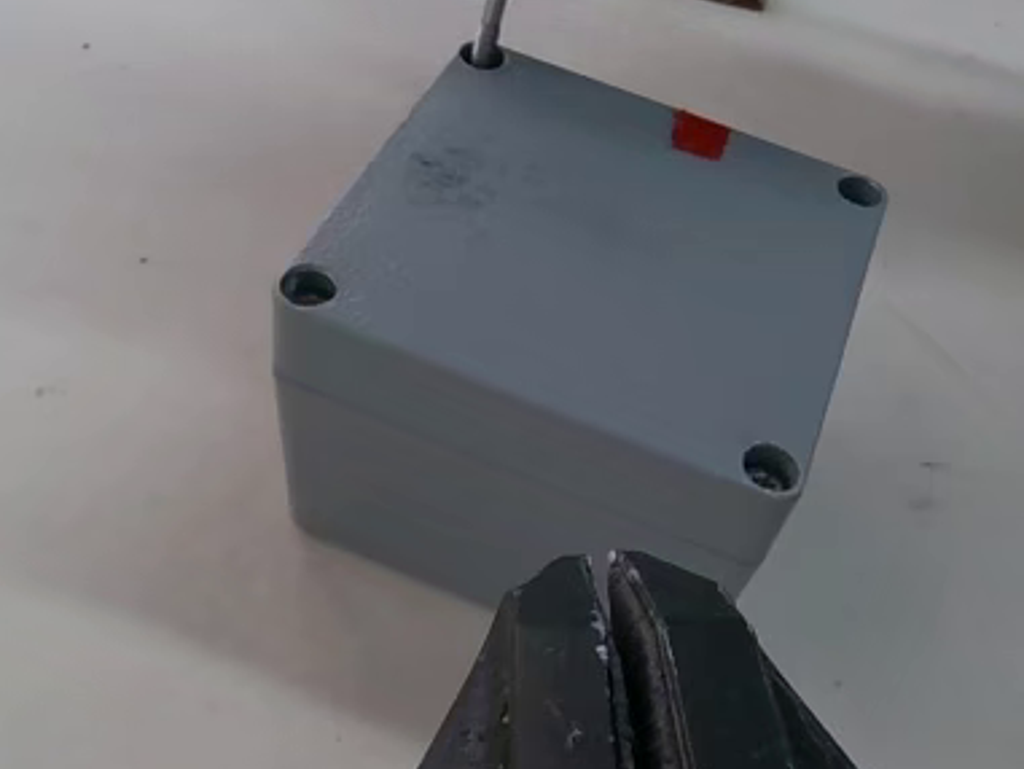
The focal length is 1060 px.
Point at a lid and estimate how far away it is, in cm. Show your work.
Position in the image: (581, 262)
Opposite edges: (348, 193), (834, 380)
Span in the image = √((834 − 348)² + (380 − 193)²) = 521 px
Physical span ≈ 7.4 cm
Depth = focal length × physical span / span in the image = 1060 × 7.4 / 521 = 15.1 cm
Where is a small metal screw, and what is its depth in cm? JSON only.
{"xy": [490, 44], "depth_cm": 17.4}
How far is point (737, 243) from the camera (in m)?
0.158
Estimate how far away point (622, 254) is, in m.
0.153
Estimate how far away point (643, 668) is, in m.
0.075
